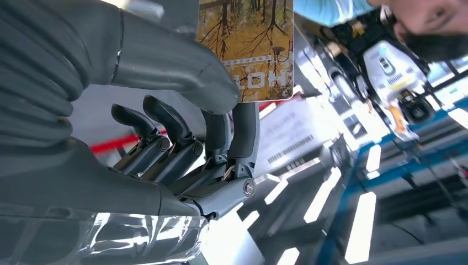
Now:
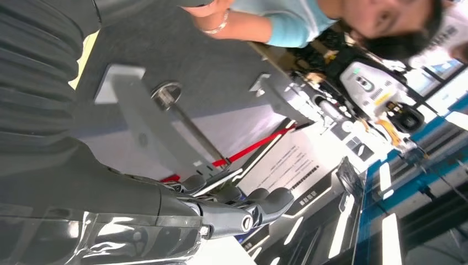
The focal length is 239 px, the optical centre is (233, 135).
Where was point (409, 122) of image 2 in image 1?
[418, 112]
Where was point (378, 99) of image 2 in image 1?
[395, 85]
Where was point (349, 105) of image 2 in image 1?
[364, 85]
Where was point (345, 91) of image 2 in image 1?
[365, 70]
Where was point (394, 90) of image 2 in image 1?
[413, 78]
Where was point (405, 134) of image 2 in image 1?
[408, 123]
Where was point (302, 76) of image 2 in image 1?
[323, 45]
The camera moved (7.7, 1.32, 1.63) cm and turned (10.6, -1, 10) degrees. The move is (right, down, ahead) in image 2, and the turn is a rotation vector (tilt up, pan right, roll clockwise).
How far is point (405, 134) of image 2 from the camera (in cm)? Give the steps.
In image 1: (408, 123)
Lens distortion: small
With the camera's turn undone = (408, 123) rotated by (-10.6, 1, -10) degrees = (413, 136)
Disparity in x = 413 - 405 = 8 px, too small to triangulate
Depth ≈ 166.5 cm
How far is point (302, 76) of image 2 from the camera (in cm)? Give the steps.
In image 1: (323, 45)
Lens distortion: small
With the camera's turn undone = (323, 45) rotated by (-10.6, 1, -10) degrees = (310, 79)
Disparity in x = 310 - 302 = 8 px, too small to triangulate
Depth ≈ 202.1 cm
